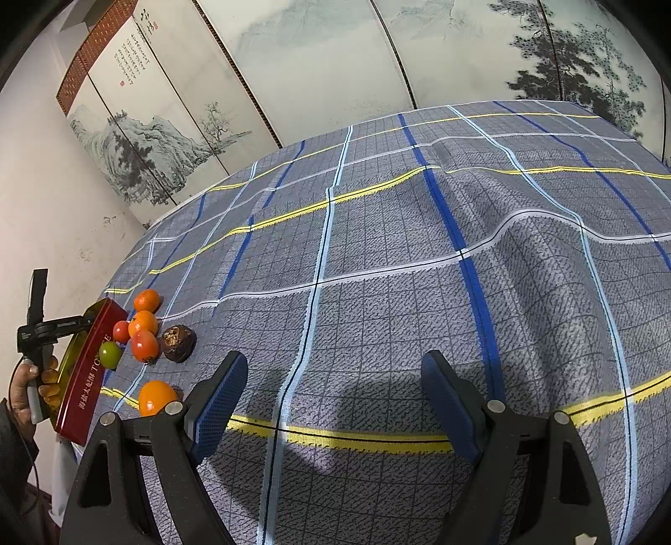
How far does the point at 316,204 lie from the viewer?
0.872 feet

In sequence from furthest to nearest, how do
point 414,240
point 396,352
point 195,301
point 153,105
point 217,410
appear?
point 153,105 → point 195,301 → point 414,240 → point 396,352 → point 217,410

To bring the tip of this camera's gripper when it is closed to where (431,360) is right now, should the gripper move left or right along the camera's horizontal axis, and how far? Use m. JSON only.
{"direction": "right", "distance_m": 0.039}

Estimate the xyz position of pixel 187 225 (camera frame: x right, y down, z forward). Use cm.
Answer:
(-29.4, -11.9, 45.1)

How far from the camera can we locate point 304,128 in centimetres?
76.6

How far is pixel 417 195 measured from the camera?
19.9 cm

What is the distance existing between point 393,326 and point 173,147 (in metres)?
1.48

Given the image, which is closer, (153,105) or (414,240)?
(414,240)

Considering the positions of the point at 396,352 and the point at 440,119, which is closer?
the point at 396,352

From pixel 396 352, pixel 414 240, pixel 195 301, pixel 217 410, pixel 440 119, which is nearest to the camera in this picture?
pixel 217 410

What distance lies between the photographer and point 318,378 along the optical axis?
5.20 inches

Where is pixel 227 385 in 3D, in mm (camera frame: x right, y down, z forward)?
(-41, 38, 88)

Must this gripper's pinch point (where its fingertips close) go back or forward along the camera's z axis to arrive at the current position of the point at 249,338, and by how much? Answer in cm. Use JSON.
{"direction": "forward", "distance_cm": 4.5}

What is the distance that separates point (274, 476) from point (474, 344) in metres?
0.12

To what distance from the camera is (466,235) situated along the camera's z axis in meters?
0.15

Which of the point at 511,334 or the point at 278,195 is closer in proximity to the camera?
the point at 511,334

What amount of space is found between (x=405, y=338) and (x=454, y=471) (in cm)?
7.3

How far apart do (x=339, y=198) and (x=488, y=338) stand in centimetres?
19.9

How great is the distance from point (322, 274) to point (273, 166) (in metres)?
0.37

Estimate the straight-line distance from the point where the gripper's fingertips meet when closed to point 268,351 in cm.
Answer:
5.4

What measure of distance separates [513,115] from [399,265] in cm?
36.9

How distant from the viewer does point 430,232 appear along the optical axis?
173 mm

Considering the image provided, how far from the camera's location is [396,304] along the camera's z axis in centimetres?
14.6

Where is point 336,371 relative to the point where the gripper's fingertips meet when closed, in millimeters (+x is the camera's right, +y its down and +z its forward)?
(0, 9, 3)

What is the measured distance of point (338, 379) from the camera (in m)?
0.13

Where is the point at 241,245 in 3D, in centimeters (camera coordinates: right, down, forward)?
(-10.4, -4.5, 27.8)

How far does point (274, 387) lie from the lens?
136 mm
